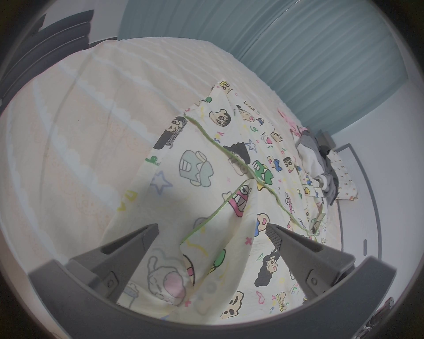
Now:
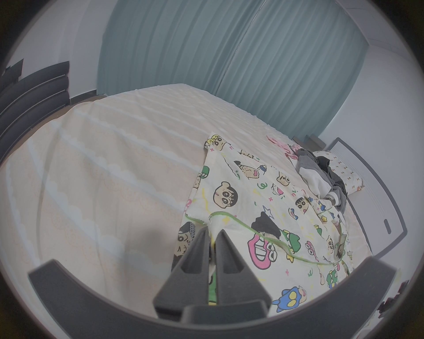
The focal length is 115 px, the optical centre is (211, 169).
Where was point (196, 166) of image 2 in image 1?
[201, 95]
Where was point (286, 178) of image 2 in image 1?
[279, 136]
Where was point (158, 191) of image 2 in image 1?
[166, 96]
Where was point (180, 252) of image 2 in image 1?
[171, 129]
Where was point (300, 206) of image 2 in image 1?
[287, 165]
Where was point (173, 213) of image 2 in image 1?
[173, 110]
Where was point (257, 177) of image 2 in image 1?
[252, 121]
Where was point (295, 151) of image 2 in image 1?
[300, 131]
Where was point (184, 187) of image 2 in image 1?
[187, 101]
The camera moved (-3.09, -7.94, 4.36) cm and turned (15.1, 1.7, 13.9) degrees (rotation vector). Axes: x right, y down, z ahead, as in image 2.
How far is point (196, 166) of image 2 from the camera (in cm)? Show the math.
In image 1: (201, 95)
Lens distortion: too large to triangulate
Depth ≈ 19.5 cm
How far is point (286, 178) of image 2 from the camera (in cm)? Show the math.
In image 1: (279, 136)
Lens distortion: too large to triangulate
Depth ≈ 26.1 cm
